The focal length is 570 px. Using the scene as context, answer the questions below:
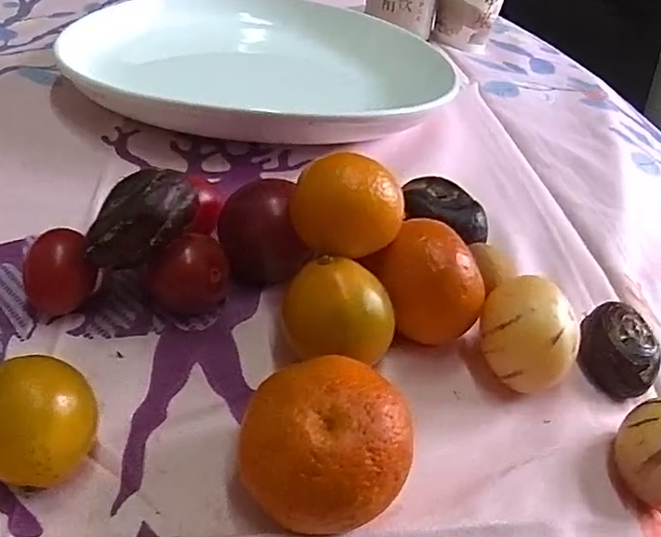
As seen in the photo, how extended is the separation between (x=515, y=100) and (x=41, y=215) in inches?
14.48

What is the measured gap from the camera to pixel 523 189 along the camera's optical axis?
0.324 meters

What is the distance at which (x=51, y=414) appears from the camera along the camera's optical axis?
0.128 m

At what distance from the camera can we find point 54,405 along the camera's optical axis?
0.425 ft

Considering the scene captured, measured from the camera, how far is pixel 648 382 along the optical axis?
0.208 metres

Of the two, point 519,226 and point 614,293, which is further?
point 519,226

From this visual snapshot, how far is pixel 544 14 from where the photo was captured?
49.13 inches

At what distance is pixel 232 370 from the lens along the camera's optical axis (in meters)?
0.186

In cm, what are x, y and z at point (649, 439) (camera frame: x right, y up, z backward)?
(11.6, -5.1, -17.1)

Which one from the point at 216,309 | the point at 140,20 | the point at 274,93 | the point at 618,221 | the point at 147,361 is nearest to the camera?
the point at 147,361

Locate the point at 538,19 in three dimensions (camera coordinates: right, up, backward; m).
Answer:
(0.534, 0.634, -1.253)

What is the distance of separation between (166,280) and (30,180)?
11.9 centimetres

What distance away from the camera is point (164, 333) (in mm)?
192

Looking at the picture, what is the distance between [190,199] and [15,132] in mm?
171

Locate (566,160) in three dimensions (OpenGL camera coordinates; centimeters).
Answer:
(16.5, 8.1, -36.8)

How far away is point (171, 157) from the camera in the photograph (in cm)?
27.8

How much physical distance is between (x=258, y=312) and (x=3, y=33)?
1.361 ft

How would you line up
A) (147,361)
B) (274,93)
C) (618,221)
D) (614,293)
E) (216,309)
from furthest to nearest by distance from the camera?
(274,93)
(618,221)
(614,293)
(216,309)
(147,361)

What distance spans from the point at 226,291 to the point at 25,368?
0.080 metres

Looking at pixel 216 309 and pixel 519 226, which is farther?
pixel 519 226

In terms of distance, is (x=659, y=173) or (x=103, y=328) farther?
(x=659, y=173)

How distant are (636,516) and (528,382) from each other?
6.5 centimetres

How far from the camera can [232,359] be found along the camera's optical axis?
189 millimetres
